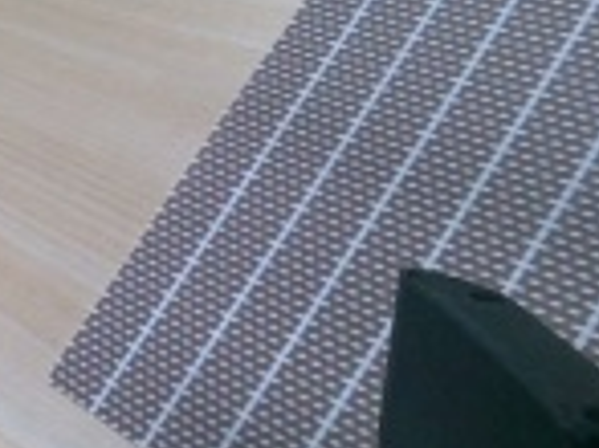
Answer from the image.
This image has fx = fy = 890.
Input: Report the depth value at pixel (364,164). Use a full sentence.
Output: The distance between the lens and pixel (364,164) is 16.8 cm.
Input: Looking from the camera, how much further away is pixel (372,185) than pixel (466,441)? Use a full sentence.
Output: The range offset of pixel (372,185) beyond pixel (466,441) is 7.7 cm.
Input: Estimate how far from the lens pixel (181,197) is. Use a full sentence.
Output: The camera is separated from pixel (181,197) by 17.5 cm.
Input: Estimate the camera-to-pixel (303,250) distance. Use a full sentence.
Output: Along the camera's viewing axis, pixel (303,250) is 16.4 cm out.
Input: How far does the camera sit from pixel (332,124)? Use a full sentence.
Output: Seen from the camera, pixel (332,124) lies at a depth of 17.4 cm.
